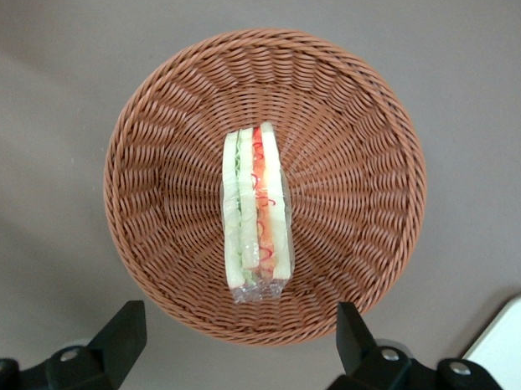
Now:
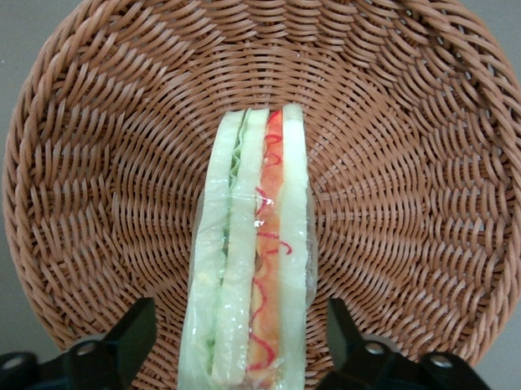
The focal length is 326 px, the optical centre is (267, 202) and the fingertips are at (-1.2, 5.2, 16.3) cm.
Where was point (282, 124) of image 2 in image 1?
[261, 135]
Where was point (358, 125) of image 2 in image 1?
[310, 127]
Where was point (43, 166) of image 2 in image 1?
[125, 185]
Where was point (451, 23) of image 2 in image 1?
[346, 63]
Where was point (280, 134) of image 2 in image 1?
[261, 141]
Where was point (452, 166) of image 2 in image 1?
[373, 142]
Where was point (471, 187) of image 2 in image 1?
[385, 152]
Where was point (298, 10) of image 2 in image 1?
[259, 67]
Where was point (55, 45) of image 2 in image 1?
[125, 114]
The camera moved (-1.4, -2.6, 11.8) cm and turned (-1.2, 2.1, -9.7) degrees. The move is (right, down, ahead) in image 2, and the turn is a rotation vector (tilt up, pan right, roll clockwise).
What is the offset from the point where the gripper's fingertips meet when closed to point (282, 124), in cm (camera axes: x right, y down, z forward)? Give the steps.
Match in image 1: (261, 135)
Lens distortion: small
With the camera's turn undone = (261, 135) rotated by (1.2, -2.1, 9.7) degrees = (261, 127)
Shift in x = 261 − 282 = -21 px
Pixels from centre = 261 − 267 = -6 px
Depth = (focal length × move right − pixels from centre × move ahead) / shift = (326 × (-1.4) − (-6) × 11.8) / (-21) = (-456.4 − (-70.8)) / (-21) = -385.6 / (-21) = 18.4 cm
Right of the camera = (x − centre x) × depth / focal length = (282 − 267) × 18.4 / 326 = 0.8 cm
Down from the camera = (y − centre y) × depth / focal length = (124 − 202) × 18.4 / 326 = -4.4 cm
From the fingertips = (right, down, depth) − fingertips = (0.8, -4.4, 18.4) − (-1.2, 5.2, 16.3) = (2.0, -9.6, 2.1) cm
Between the fingers? no
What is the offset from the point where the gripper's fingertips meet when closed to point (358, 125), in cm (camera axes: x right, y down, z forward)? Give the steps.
Match in image 1: (310, 127)
Lens distortion: small
With the camera's turn undone = (310, 127) rotated by (1.2, -2.1, 9.7) degrees = (311, 128)
Shift in x = 311 − 358 = -47 px
Pixels from centre = 311 − 267 = 44 px
Depth = (focal length × move right − pixels from centre × move ahead) / shift = (326 × (-1.4) − 44 × 11.8) / (-47) = (-456.4 − 519.2) / (-47) = -975.6 / (-47) = 20.8 cm
Right of the camera = (x − centre x) × depth / focal length = (358 − 267) × 20.8 / 326 = 5.8 cm
Down from the camera = (y − centre y) × depth / focal length = (125 − 202) × 20.8 / 326 = -4.9 cm
From the fingertips = (right, down, depth) − fingertips = (5.8, -4.9, 20.8) − (-1.2, 5.2, 16.3) = (7.0, -10.1, 4.5) cm
Between the fingers? no
